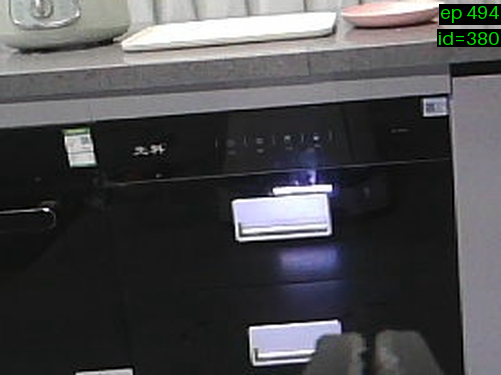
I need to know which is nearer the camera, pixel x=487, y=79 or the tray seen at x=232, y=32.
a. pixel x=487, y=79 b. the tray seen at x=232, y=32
a
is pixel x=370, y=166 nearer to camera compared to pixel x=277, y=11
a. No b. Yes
b
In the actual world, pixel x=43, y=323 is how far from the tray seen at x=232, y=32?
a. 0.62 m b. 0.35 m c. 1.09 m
a
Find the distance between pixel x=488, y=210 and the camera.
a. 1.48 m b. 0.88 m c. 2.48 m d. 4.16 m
a
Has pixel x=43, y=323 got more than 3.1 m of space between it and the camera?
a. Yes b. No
b
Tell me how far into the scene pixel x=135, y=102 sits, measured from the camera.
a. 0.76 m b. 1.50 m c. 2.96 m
b
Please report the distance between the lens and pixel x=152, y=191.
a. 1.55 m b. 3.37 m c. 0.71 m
a
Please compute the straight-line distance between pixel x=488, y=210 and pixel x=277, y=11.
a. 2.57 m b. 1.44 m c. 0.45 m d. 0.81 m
d
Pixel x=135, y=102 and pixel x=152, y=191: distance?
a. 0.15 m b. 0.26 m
a
